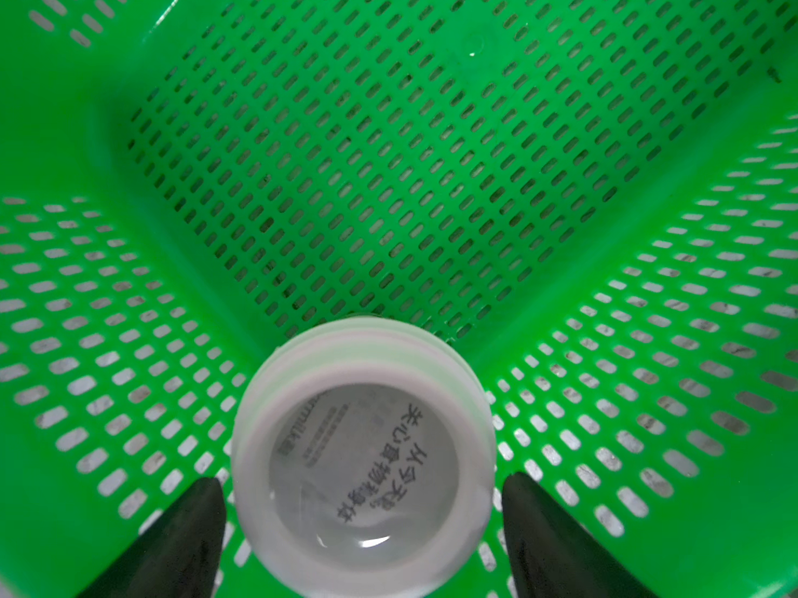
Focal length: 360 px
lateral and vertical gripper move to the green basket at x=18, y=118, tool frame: 12 centimeters left, 8 centimeters up
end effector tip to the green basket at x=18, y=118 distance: 17 centimeters
